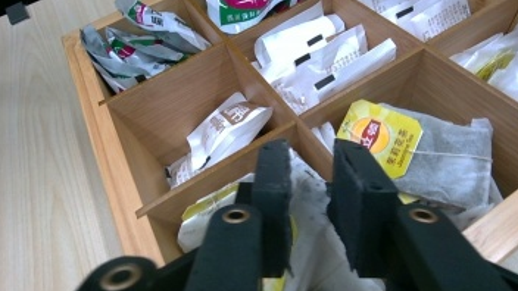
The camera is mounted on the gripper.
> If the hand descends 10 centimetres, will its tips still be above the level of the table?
no
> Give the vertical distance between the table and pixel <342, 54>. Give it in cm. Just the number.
6.4
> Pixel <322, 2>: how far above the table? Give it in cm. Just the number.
7.1
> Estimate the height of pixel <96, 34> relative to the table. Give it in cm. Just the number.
7.6
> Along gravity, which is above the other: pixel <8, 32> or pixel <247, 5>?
pixel <247, 5>
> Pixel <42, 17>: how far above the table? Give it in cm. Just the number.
0.0
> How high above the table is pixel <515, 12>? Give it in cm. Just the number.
6.5
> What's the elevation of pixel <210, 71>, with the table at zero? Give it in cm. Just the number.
6.4
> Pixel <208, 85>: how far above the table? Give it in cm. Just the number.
5.6
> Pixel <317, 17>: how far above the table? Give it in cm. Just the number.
6.5
